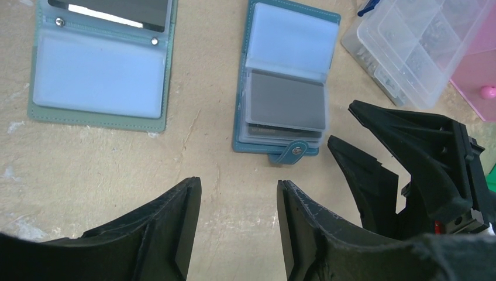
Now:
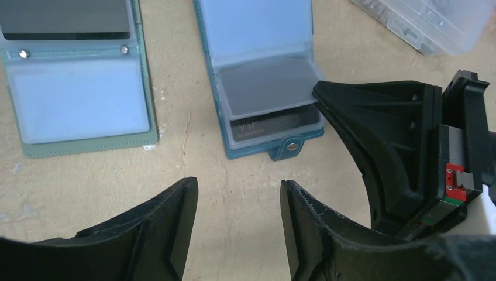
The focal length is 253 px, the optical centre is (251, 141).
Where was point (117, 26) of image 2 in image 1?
[155, 19]
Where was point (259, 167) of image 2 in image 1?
[251, 174]
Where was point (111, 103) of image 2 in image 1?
[130, 85]
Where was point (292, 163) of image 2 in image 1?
[281, 175]
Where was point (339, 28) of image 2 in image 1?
[335, 69]
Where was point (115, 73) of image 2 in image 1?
[141, 59]
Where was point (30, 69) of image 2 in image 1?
[62, 37]
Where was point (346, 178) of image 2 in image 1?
[324, 200]
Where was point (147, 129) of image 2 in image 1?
[157, 116]
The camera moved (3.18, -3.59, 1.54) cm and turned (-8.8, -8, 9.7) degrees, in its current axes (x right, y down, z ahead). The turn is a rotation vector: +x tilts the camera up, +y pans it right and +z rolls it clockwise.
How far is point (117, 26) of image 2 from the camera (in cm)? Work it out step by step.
Match in image 1: (155, 19)
Lens distortion: small
Corrected for the turn = (155, 19) rotated by (8.8, 8, -9.7) degrees = (164, -9)
Disparity in x = 164 − 117 = 47 px
Pixels from centre = 164 − 251 = -87 px
Depth = (focal length × move right − pixels from centre × move ahead) ÷ disparity = (253 × 3.18 − (-87) × 1.54) ÷ 47 = (804.54 − (-133.98)) ÷ 47 = 938.52 ÷ 47 = 20.0 cm
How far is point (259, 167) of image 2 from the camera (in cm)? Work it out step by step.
Match in image 1: (251, 174)
Lens distortion: small
Corrected for the turn = (251, 174) rotated by (8.8, 8, -9.7) degrees = (289, 132)
Disparity in y = 132 − 167 = -35 px
Pixels from centre = 132 − 141 = -9 px
Depth = (focal length × move down − pixels from centre × move ahead) ÷ disparity = (253 × (-3.59) − (-9) × 1.54) ÷ (-35) = (-908.27 − (-13.86)) ÷ (-35) = -894.41 ÷ (-35) = 25.6 cm
